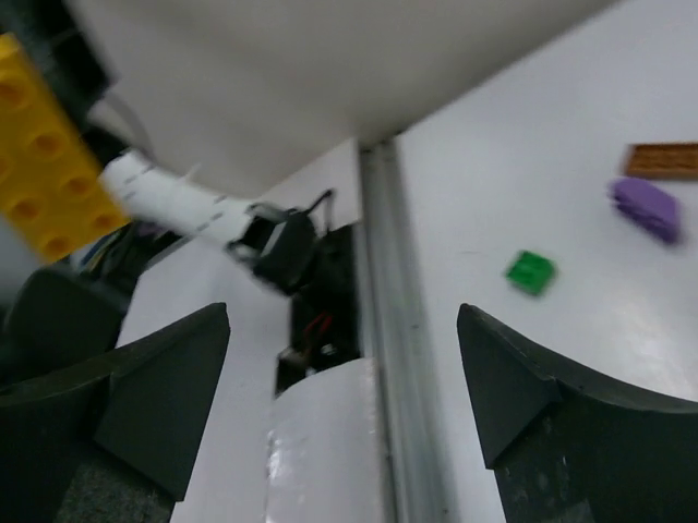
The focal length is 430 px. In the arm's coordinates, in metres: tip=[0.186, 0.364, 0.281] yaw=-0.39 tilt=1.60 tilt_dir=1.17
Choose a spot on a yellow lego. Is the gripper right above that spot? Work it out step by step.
Yellow lego: pixel (55, 201)
Where the gripper would land: (547, 482)
Error right in the image ≈ -0.057 m
Error up in the image ≈ 0.018 m
Image right, in the arm's axes = (cos(yaw), sin(yaw)) = (cos(-0.39), sin(-0.39)) = (0.925, -0.380)
Image up, in the arm's axes = (-sin(yaw), cos(yaw)) = (0.380, 0.925)
Move = error right × image right + error up × image up = -0.057 × (0.925, -0.380) + 0.018 × (0.380, 0.925) = (-0.046, 0.038) m
Target = tip + move = (0.186, 0.364) + (-0.046, 0.038) = (0.140, 0.402) m
Distance to move = √((-0.046)² + 0.038²) = 0.060 m
Lined up (within 0.02 m)? 0.060 ≥ 0.02, so no
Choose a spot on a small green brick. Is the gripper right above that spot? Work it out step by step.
Small green brick: pixel (531, 271)
Where the gripper would land: (547, 482)
Error right in the image ≈ 0.038 m, ignoring height (the point only appears left of the landing spot because of the viewpoint)
Error up in the image ≈ 0.160 m
Image right, in the arm's axes = (cos(yaw), sin(yaw)) = (cos(-0.39), sin(-0.39)) = (0.925, -0.380)
Image up, in the arm's axes = (-sin(yaw), cos(yaw)) = (0.380, 0.925)
Move = error right × image right + error up × image up = 0.038 × (0.925, -0.380) + 0.160 × (0.380, 0.925) = (0.096, 0.134) m
Target = tip + move = (0.186, 0.364) + (0.096, 0.134) = (0.282, 0.498) m
Distance to move = √(0.096² + 0.134²) = 0.165 m
Lined up (within 0.02 m)? 0.165 ≥ 0.02, so no
